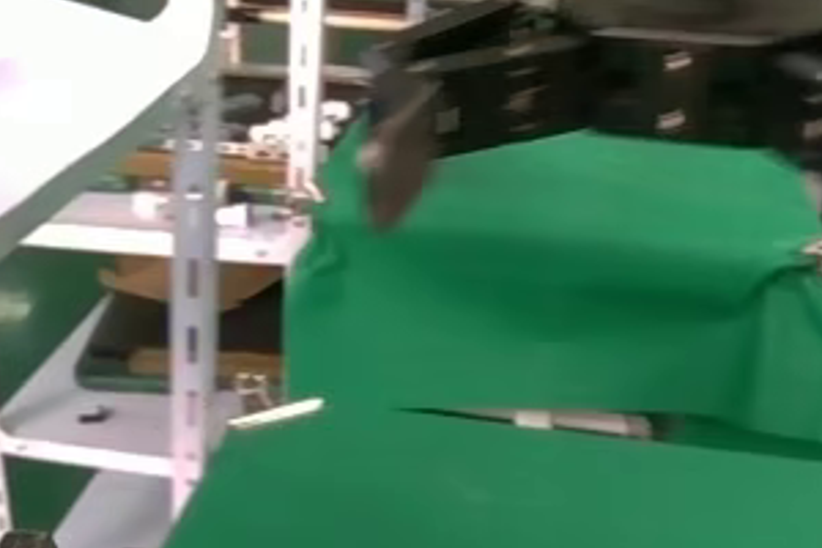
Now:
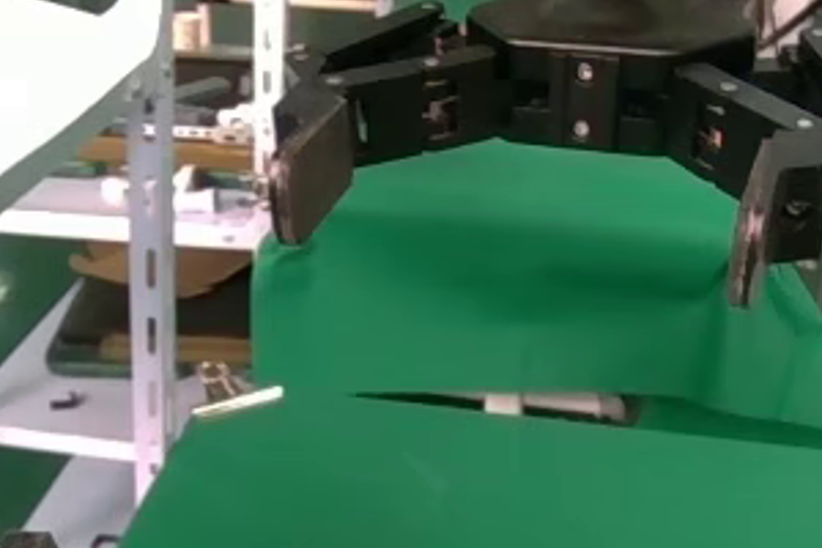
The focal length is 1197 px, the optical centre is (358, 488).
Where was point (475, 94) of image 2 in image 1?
[559, 85]
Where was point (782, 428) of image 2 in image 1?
[817, 447]
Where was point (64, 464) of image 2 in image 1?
[91, 478]
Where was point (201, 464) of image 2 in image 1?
[240, 475]
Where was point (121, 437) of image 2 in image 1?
[152, 450]
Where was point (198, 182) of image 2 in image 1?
[231, 197]
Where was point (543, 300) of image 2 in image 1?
[577, 316]
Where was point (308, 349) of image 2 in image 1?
[344, 363]
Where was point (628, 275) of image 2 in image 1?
[663, 292]
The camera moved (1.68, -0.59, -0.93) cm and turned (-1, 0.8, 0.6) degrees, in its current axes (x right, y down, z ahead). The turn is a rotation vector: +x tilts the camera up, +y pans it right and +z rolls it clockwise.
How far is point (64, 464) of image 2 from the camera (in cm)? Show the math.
Same point in image 1: (91, 478)
Lens distortion: small
With the camera's turn undone = (91, 478) rotated by (1, -0.8, -0.6) degrees = (73, 460)
Parallax in x = 73 - 64 = 9 px, too small to triangulate
Depth by eye ≈ 230.2 cm
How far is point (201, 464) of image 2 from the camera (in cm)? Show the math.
Same point in image 1: (240, 475)
Lens distortion: small
With the camera's turn undone = (240, 475) rotated by (1, -0.8, -0.6) degrees = (223, 455)
Parallax in x = 223 - 201 = 22 px
Pixels from centre = 223 - 358 = -135 px
Depth = (focal length · move right - pixels from centre · move ahead) / parallax = (1197 · 1.68 - (-135) · (-0.93)) / 22 = (2010.96 - 125.55) / 22 = 1885.41 / 22 = 85.7 cm
